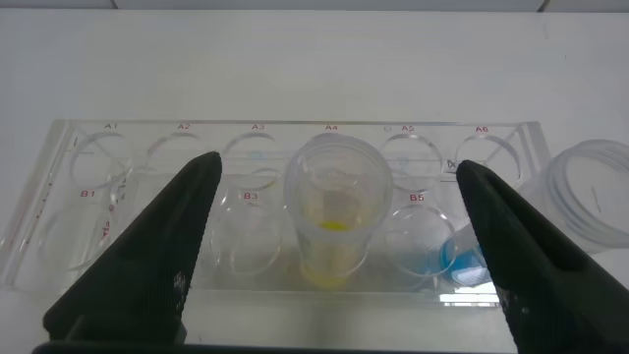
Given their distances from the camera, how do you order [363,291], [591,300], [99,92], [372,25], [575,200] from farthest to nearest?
1. [372,25]
2. [99,92]
3. [363,291]
4. [575,200]
5. [591,300]

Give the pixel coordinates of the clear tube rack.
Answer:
(87, 236)

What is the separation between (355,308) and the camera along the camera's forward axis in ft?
0.621

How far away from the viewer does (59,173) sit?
231 mm

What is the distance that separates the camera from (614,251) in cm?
20.3

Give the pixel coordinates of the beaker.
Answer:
[595, 187]

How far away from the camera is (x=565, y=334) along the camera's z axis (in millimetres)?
67

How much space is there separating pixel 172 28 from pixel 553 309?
33.6 cm

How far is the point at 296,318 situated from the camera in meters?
0.187

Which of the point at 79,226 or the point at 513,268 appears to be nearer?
the point at 513,268

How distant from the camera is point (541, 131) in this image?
242mm

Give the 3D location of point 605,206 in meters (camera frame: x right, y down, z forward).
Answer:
(0.082, 0.007, 0.089)

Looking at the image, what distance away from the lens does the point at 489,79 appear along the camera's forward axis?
26.5 cm

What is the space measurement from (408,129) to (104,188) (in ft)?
0.734

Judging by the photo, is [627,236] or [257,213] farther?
[257,213]

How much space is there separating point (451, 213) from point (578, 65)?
0.194m

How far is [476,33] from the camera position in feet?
0.944

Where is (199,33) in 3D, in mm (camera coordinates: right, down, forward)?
(-104, -134, 291)

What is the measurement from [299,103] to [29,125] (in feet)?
0.698
